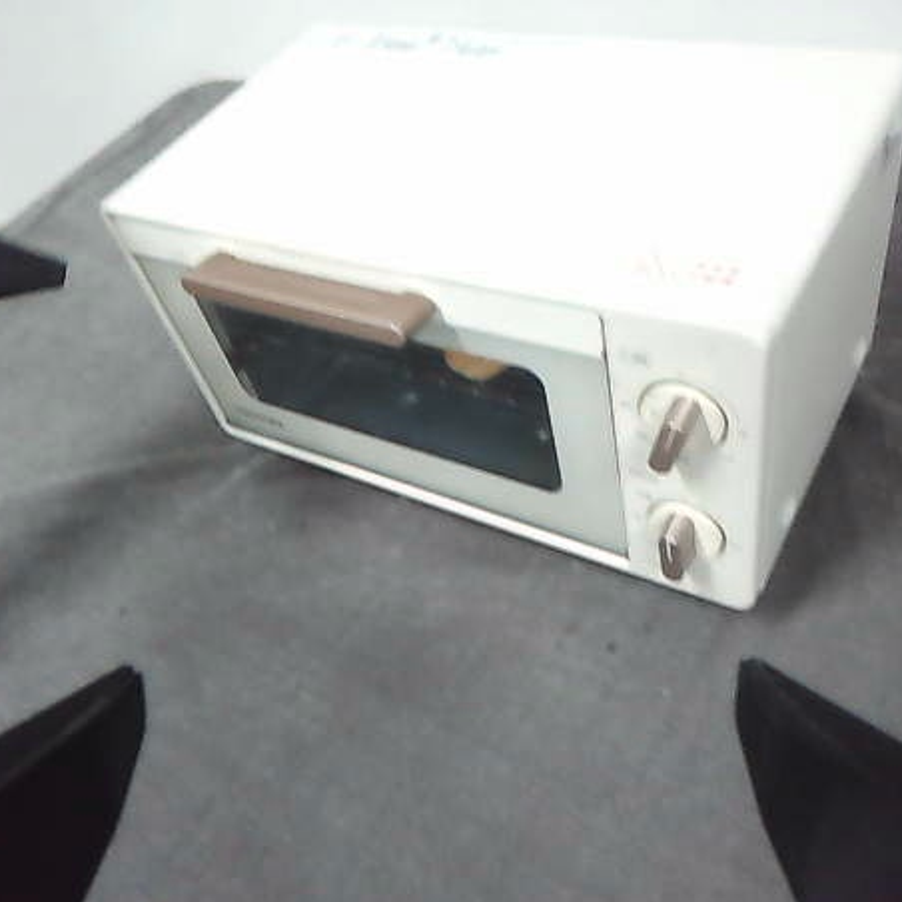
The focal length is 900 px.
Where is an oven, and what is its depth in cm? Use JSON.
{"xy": [583, 180], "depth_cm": 40.9}
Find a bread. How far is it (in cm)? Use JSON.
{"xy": [477, 364], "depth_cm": 42.6}
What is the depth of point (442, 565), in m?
0.539
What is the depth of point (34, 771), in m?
0.095
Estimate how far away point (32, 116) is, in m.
1.300
